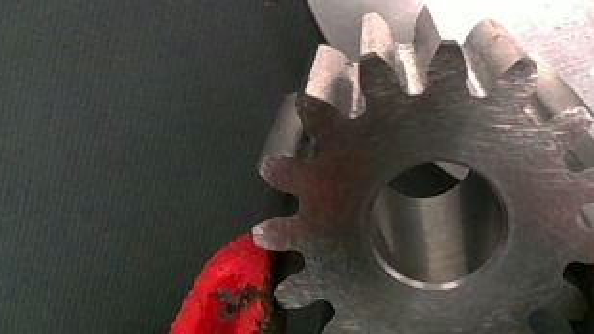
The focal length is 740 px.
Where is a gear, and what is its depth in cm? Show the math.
Pixel: (466, 258)
Endpoints: (302, 89), (544, 308)
Size in the image = √((544 − 302)² + (308 − 89)²) = 326 px
Real size ≈ 3.7 cm
Distance from the camera = focal length × real size ÷ size in the image = 740 × 3.7 ÷ 326 = 8.4 cm
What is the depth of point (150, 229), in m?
0.15
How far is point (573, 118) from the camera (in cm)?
7.7
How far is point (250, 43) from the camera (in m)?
0.14
